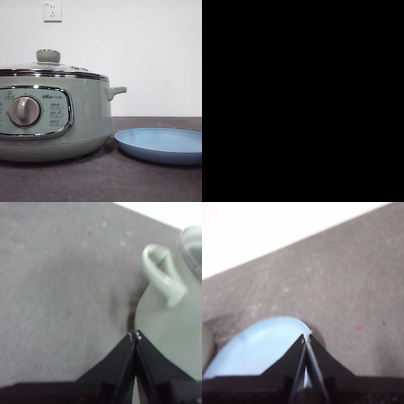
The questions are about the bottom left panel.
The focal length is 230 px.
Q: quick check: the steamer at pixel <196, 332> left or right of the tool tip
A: right
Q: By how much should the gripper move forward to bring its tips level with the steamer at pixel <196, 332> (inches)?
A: approx. 2.5 in
